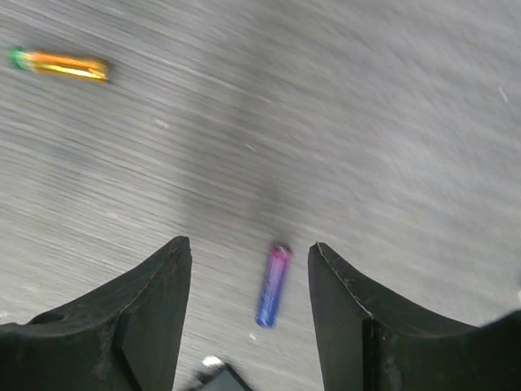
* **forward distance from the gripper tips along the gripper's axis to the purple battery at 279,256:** 2.5 cm
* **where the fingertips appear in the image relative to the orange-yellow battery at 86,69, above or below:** Below
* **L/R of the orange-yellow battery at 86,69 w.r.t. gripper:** Left
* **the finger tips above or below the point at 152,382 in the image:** Above
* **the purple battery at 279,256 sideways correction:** 1.5 cm right
